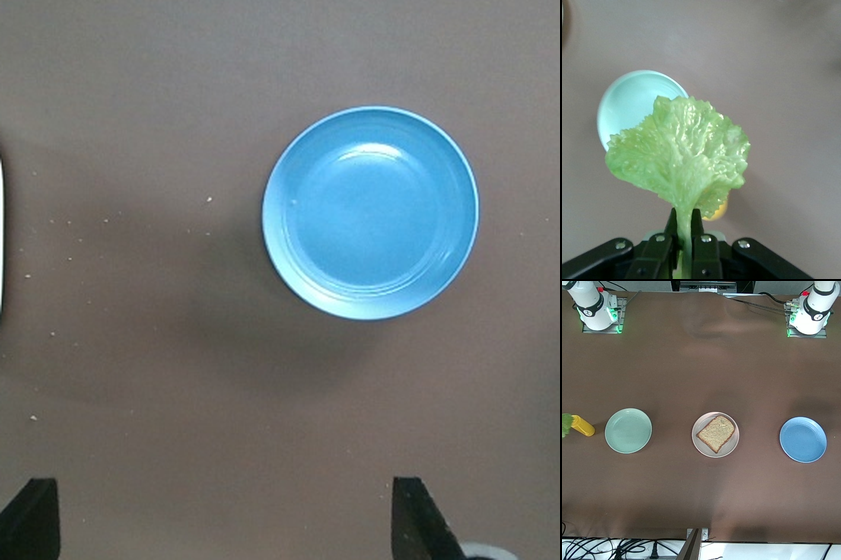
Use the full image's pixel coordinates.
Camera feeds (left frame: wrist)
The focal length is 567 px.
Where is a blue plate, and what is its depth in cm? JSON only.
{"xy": [371, 211], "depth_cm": 53.9}
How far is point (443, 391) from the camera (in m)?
0.59
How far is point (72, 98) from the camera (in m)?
0.52
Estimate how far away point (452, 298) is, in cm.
56.5
